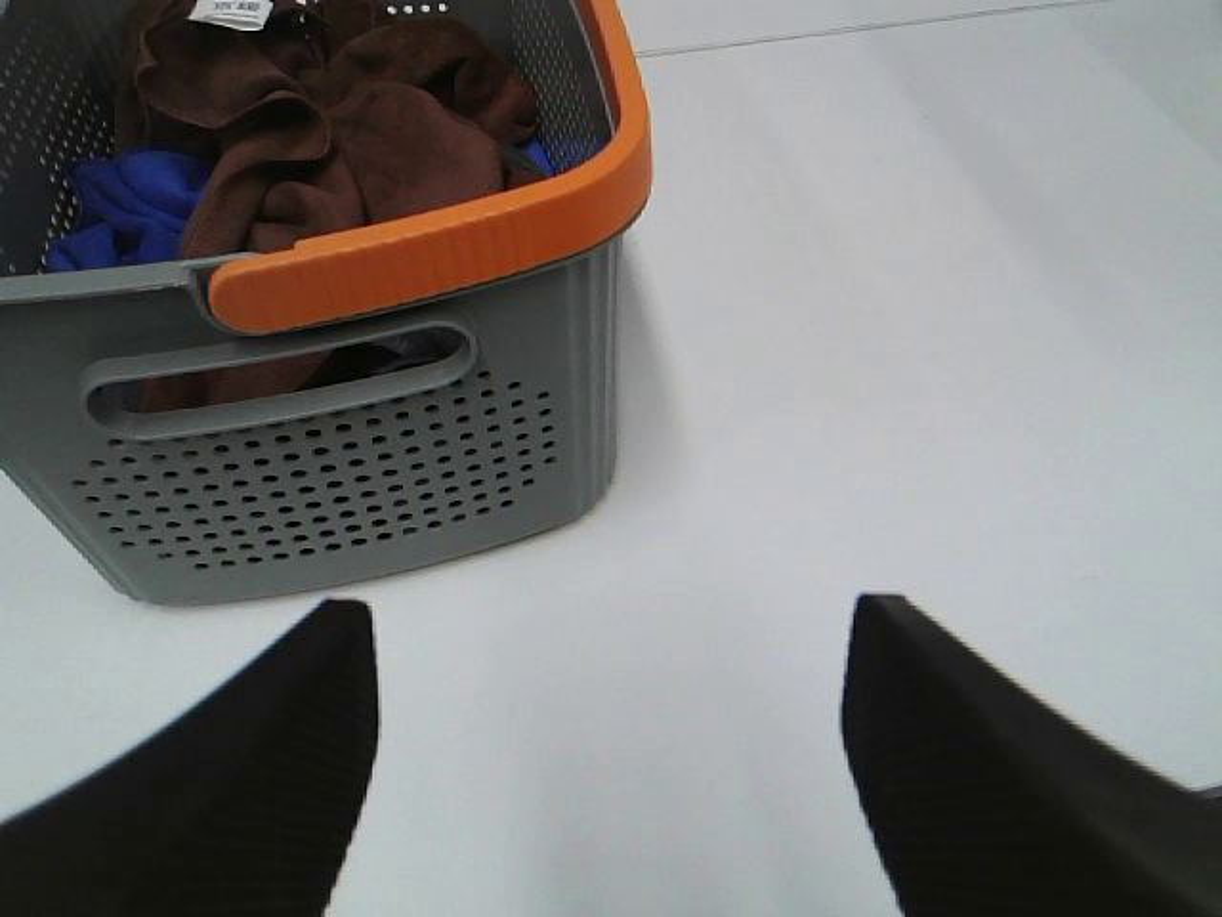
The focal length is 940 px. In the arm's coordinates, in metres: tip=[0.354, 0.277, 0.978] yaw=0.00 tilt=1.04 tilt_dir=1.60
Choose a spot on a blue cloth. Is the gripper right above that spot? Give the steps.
Blue cloth: pixel (125, 201)
Going straight down, the gripper lands: below the picture
Error right in the picture ≈ -0.233 m
Error up in the picture ≈ 0.312 m
Picture right, in the arm's axes = (cos(yaw), sin(yaw)) = (cos(0.00), sin(0.00)) = (1.000, 0.000)
Picture up, in the arm's axes = (-sin(yaw), cos(yaw)) = (0.000, 1.000)
Move = error right * picture right + error up * picture up = -0.233 * (1.000, 0.000) + 0.312 * (0.000, 1.000) = (-0.233, 0.312) m
Target = tip + move = (0.354, 0.277) + (-0.233, 0.312) = (0.121, 0.589) m
Length of the move = sqrt((-0.233)^2 + 0.312^2) = 0.389 m
Lined up (within 0.02 m)? 0.389 >= 0.02, so no
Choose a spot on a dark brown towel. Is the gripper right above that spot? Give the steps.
Dark brown towel: pixel (327, 144)
Going straight down, the gripper lands: below the picture
Error right in the picture ≈ -0.135 m
Error up in the picture ≈ 0.329 m
Picture right, in the arm's axes = (cos(yaw), sin(yaw)) = (cos(0.00), sin(0.00)) = (1.000, 0.000)
Picture up, in the arm's axes = (-sin(yaw), cos(yaw)) = (0.000, 1.000)
Move = error right * picture right + error up * picture up = -0.135 * (1.000, 0.000) + 0.329 * (0.000, 1.000) = (-0.135, 0.329) m
Target = tip + move = (0.354, 0.277) + (-0.135, 0.329) = (0.219, 0.606) m
Length of the move = sqrt((-0.135)^2 + 0.329^2) = 0.356 m
Lined up (within 0.02 m)? 0.356 >= 0.02, so no
